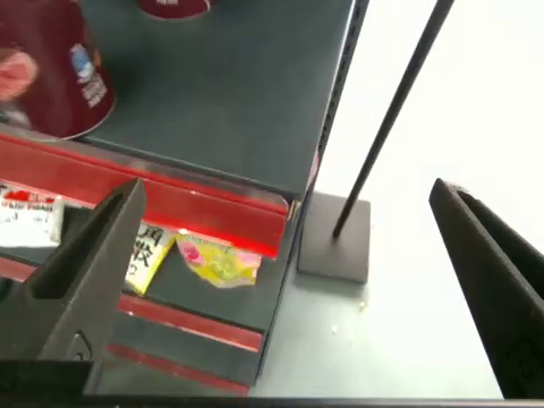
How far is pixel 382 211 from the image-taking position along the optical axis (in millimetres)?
1311

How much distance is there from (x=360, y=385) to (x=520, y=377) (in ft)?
3.608

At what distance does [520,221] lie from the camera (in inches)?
52.98

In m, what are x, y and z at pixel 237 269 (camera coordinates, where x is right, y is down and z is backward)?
(-0.051, 0.096, -0.551)

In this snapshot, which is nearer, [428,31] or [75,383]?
[75,383]

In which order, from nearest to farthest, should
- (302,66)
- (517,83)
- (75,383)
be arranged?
(75,383), (302,66), (517,83)

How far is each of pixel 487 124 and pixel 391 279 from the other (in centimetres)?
78.7

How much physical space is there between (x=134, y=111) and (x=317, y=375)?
3.303 ft

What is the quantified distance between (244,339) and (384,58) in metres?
1.409

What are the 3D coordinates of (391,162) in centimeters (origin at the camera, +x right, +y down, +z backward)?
(44.0, -15.2, -140.0)

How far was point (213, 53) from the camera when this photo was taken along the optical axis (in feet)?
0.900

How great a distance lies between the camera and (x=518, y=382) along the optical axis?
8.4 cm

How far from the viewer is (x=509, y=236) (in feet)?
0.326

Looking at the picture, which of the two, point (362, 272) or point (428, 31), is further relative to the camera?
point (362, 272)

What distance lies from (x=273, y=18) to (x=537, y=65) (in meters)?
1.811

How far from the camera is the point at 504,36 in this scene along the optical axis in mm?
1690

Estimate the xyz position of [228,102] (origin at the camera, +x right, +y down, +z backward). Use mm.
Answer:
(-29, -68, -250)

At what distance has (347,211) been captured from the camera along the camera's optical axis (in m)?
1.055

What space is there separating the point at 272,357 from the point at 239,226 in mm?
941

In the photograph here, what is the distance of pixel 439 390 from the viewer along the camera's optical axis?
3.511 feet

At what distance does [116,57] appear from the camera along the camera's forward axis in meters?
0.268

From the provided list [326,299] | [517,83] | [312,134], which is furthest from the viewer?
[517,83]

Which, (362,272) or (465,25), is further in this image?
(465,25)
